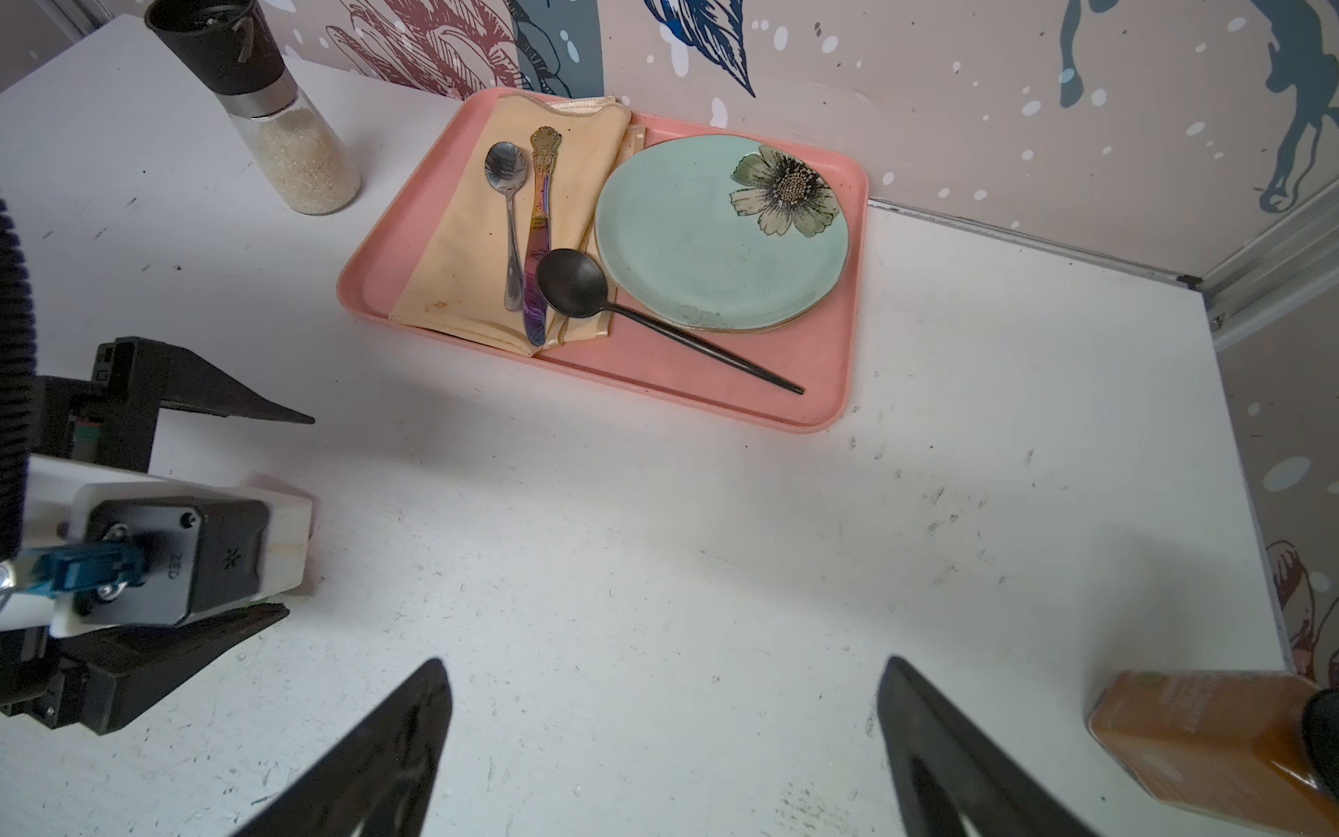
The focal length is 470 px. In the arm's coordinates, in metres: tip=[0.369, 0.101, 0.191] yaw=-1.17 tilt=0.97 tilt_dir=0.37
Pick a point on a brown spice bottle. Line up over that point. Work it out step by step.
Brown spice bottle: pixel (1217, 752)
Where the gripper would land: (653, 690)
Gap right in the picture ≈ 0.228 m
Gap up in the picture ≈ -0.020 m
Picture right, in the arm's axes = (cos(yaw), sin(yaw)) = (cos(-1.17), sin(-1.17)) = (0.390, -0.921)
Picture up, in the arm's axes = (-sin(yaw), cos(yaw)) = (0.921, 0.390)
Move = gap right * picture right + gap up * picture up = 0.228 * (0.390, -0.921) + (-0.020) * (0.921, 0.390) = (0.071, -0.218) m
Target = tip + move = (0.369, 0.101) + (0.071, -0.218) = (0.440, -0.117) m
Distance to move = sqrt(0.071^2 + (-0.218)^2) = 0.229 m
Already lined up (within 0.02 m)? 0.229 >= 0.02, so no
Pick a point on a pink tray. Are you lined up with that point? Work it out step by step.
Pink tray: pixel (832, 405)
Where the gripper would land: (653, 690)
Gap right in the picture ≈ 0.120 m
Gap up in the picture ≈ 0.162 m
Picture right, in the arm's axes = (cos(yaw), sin(yaw)) = (cos(-1.17), sin(-1.17)) = (0.390, -0.921)
Picture up, in the arm's axes = (-sin(yaw), cos(yaw)) = (0.921, 0.390)
Move = gap right * picture right + gap up * picture up = 0.120 * (0.390, -0.921) + 0.162 * (0.921, 0.390) = (0.196, -0.047) m
Target = tip + move = (0.369, 0.101) + (0.196, -0.047) = (0.565, 0.054) m
Distance to move = sqrt(0.196^2 + (-0.047)^2) = 0.202 m
Lined up (within 0.02 m)? 0.202 >= 0.02, so no
